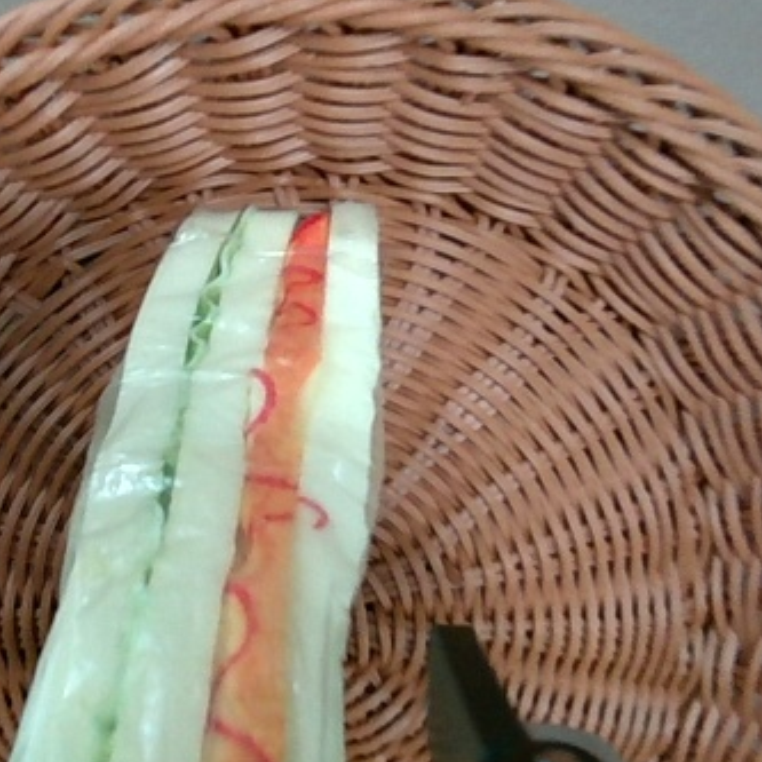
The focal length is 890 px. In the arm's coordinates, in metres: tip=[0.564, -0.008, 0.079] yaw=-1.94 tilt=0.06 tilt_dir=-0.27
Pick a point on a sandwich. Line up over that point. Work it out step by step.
Sandwich: at (223, 559)
Spot straight below the gripper: (196, 646)
Gap right in the image: about 0.006 m
Gap up in the image: about 0.023 m
Image right, in the arm's axes = (cos(yaw), sin(yaw)) = (cos(-1.94), sin(-1.94)) = (-0.361, -0.933)
Image up, in the arm's axes = (-sin(yaw), cos(yaw)) = (0.933, -0.361)
Move = gap right * image right + gap up * image up = 0.006 * (-0.361, -0.933) + 0.023 * (0.933, -0.361) = (0.019, -0.014) m
Goal = tip + move = (0.564, -0.008) + (0.019, -0.014) = (0.583, -0.022) m
Length of the move = sqrt(0.019^2 + (-0.014)^2) = 0.024 m
Lined up to begin with (within 0.02 m)? 0.024 >= 0.02, so no
